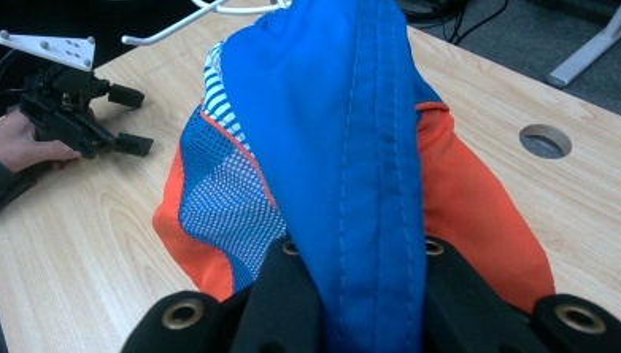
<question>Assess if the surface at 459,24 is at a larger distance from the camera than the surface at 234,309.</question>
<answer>Yes.</answer>
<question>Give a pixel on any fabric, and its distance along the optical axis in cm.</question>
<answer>356,266, 7 centimetres</answer>
